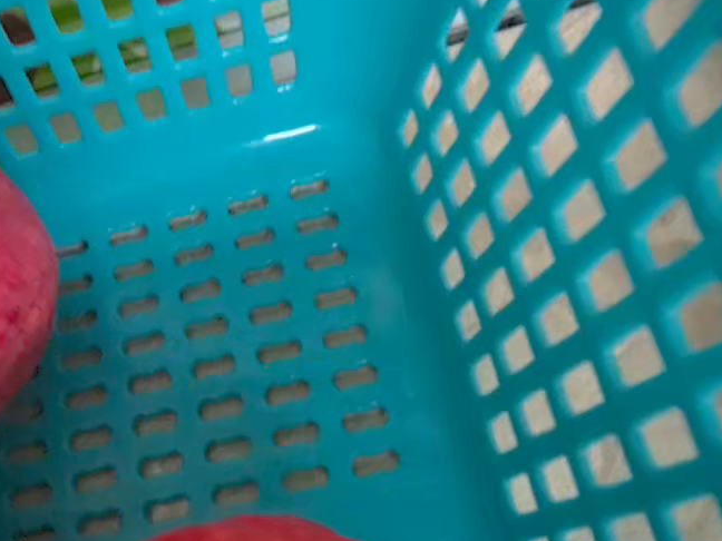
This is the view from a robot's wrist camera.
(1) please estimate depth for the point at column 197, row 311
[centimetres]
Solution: 17.1 cm
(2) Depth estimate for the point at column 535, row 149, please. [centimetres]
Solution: 12.7 cm
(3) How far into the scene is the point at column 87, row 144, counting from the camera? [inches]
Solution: 6.8 in
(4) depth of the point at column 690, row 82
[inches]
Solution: 4.0 in
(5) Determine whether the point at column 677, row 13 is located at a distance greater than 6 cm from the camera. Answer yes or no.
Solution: yes
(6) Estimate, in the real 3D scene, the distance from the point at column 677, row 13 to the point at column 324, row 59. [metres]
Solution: 0.086 m
